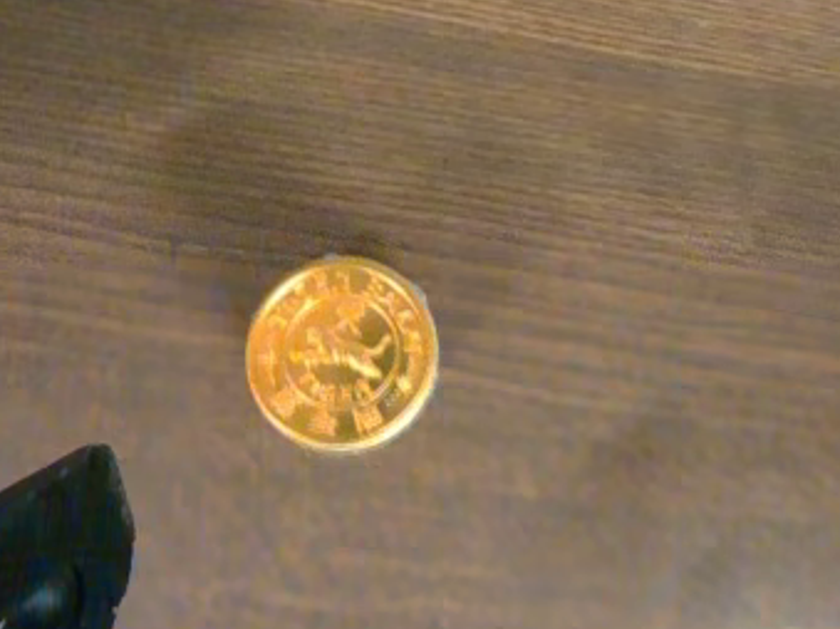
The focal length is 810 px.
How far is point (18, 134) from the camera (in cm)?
21.8
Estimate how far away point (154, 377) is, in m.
0.21
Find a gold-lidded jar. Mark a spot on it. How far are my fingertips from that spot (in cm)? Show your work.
Where the fingertips would meet: at (517, 487), depth ≈ 9.5 cm
Gold-lidded jar: at (343, 345), depth ≈ 17.0 cm
Ahead = object depth - fingertip depth = 17.0 - 9.5 = 7.5 cm
Right of the fingertips ≈ -3.7 cm
Down from the fingertips ≈ -0.4 cm
Straight-line distance = sqrt(ahead^2 + right^2 + down^2) = sqrt(7.5^2 + (-3.7)^2 + (-0.4)^2) = 8.4 cm
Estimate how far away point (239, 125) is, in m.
0.23
